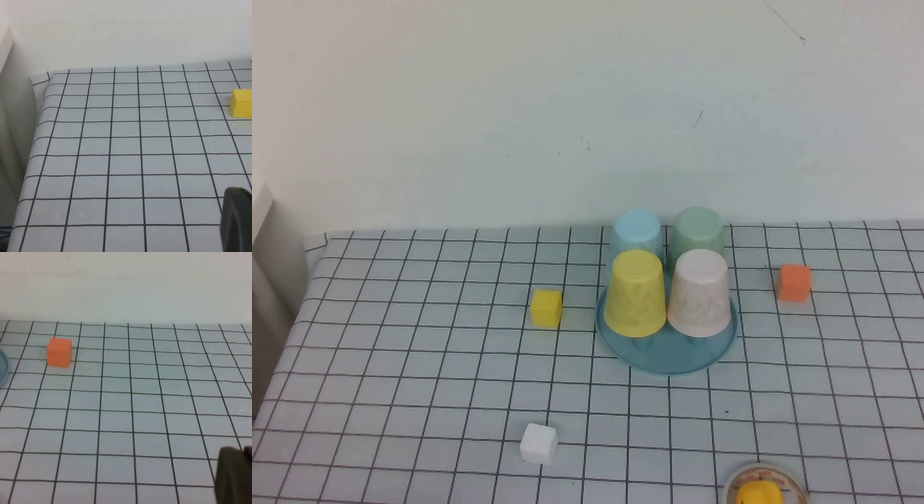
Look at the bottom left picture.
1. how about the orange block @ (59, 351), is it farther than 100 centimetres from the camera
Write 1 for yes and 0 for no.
0
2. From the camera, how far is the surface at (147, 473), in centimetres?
41.0 centimetres.
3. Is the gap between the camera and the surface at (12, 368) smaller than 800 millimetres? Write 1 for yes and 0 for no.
1
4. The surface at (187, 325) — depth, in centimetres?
70.0 centimetres.
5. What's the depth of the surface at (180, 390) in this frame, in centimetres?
53.8 centimetres.
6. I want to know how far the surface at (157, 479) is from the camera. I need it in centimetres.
40.5 centimetres.
